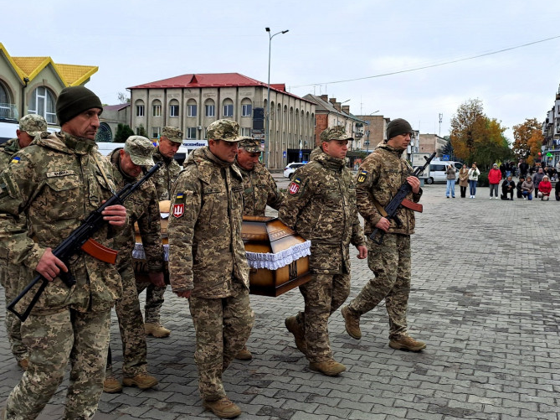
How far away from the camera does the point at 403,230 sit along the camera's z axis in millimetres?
5772

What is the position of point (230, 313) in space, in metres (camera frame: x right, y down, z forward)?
(-0.34, 0.71, 4.35)

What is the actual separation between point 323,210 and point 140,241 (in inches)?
61.3

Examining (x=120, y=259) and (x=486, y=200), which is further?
(x=486, y=200)

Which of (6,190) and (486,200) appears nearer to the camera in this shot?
(6,190)

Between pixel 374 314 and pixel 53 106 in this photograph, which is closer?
pixel 374 314

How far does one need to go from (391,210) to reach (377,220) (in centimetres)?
18

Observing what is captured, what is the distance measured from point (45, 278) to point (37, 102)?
161 ft

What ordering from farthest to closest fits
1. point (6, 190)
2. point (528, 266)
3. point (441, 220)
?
point (441, 220)
point (528, 266)
point (6, 190)

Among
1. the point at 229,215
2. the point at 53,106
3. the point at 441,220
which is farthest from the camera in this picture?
the point at 53,106

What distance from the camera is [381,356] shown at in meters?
5.78

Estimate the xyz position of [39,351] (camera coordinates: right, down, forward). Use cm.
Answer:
(-125, 73, 321)

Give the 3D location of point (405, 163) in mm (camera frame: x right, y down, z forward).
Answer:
(1202, -444, 6086)

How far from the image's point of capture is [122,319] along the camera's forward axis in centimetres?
475

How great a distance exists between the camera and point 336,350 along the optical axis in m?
5.97

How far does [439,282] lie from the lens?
9580mm

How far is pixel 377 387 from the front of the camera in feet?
16.2

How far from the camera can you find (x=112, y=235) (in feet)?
11.4

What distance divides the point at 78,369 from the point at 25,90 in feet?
156

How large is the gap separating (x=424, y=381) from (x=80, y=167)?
10.7 feet

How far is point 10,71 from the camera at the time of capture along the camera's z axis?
4445 centimetres

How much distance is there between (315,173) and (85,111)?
2438mm

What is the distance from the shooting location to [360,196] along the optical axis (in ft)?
19.0
